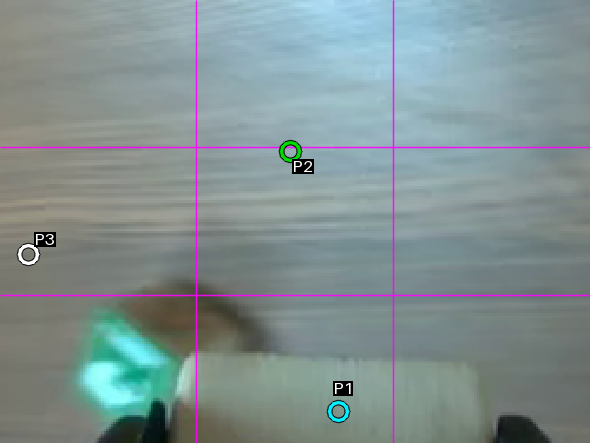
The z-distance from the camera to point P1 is 9.4 cm.
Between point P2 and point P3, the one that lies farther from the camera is point P3.
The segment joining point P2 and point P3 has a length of 11.0 cm.
